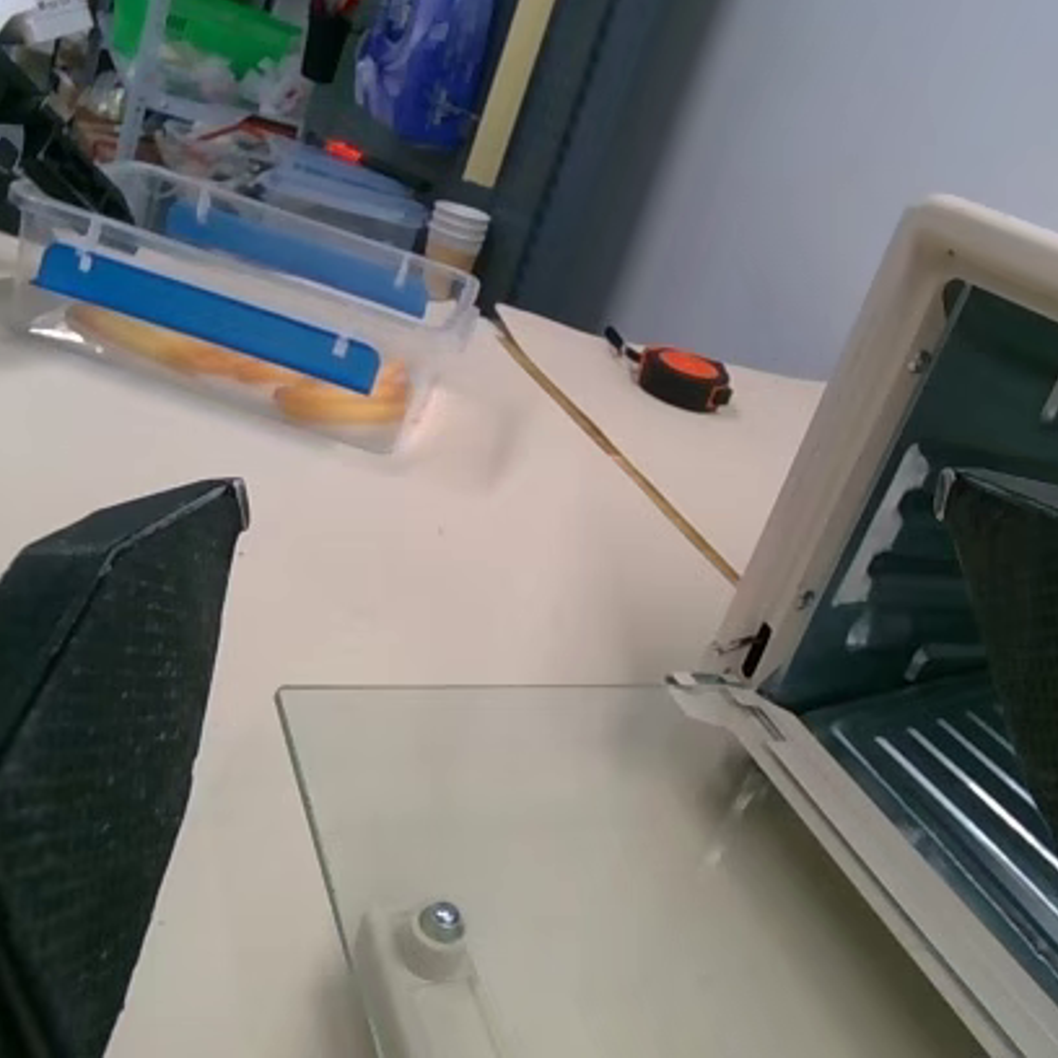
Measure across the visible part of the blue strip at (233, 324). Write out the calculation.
Physical span: about 14.7 cm
Endpoints: (42, 262), (378, 372)
Span in the image = sqrt((378 - 42)^2 + (372 - 262)^2) = 354 px
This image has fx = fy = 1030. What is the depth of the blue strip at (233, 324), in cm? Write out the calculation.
Depth = focal length * physical span / span in the image = 1030 * 14.7 / 354 = 42.8 cm
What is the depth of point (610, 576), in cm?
44.2
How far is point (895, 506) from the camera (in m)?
0.302
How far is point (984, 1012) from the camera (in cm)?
21.1
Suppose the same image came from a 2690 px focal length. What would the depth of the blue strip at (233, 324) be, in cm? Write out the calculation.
Depth = focal length * physical span / span in the image = 2690 * 14.7 / 354 = 111.7 cm
